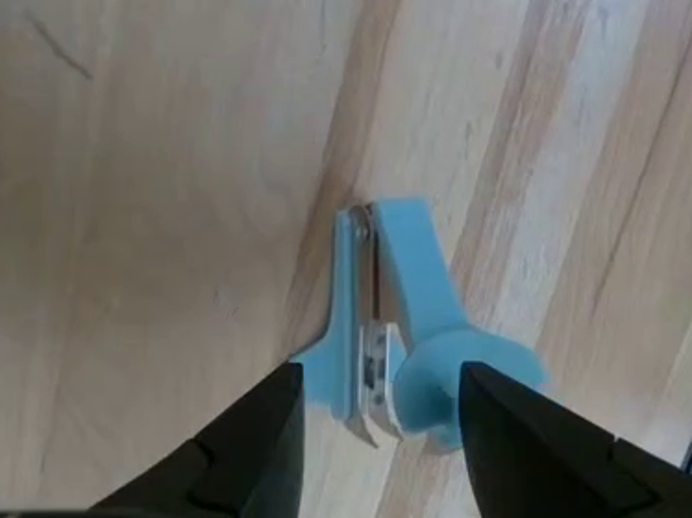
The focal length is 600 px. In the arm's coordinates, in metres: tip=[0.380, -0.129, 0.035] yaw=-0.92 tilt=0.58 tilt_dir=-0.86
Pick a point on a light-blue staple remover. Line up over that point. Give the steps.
Light-blue staple remover: pixel (387, 317)
Going straight down, the gripper lands at: (378, 382)
Gap right in the image ≈ 0.011 m
Gap up in the image ≈ 0.007 m
Image right, in the arm's axes = (cos(yaw), sin(yaw)) = (cos(-0.92), sin(-0.92)) = (0.606, -0.796)
Image up, in the arm's axes = (-sin(yaw), cos(yaw)) = (0.796, 0.606)
Move = gap right × image right + gap up × image up = 0.011 × (0.606, -0.796) + 0.007 × (0.796, 0.606) = (0.012, -0.005) m
Target = tip + move = (0.380, -0.129) + (0.012, -0.005) = (0.392, -0.134) m
Length of the move = √(0.012² + (-0.005)²) = 0.013 m
Lined up to begin with (within 0.02 m)? 0.013 < 0.02, so yes
